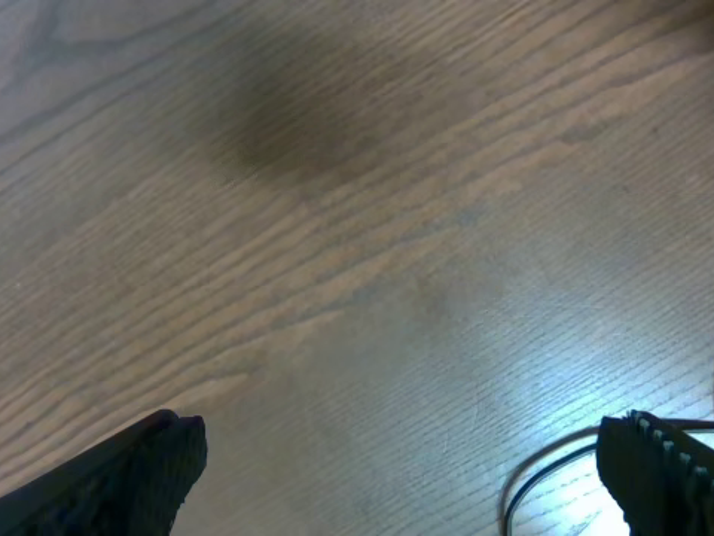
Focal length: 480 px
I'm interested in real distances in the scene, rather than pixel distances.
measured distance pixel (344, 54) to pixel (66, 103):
0.185 m
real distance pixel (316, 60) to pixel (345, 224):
0.103 m
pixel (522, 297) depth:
0.282 m
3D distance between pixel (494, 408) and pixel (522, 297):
0.070 m
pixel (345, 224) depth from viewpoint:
0.300 m
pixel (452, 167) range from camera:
0.289 m
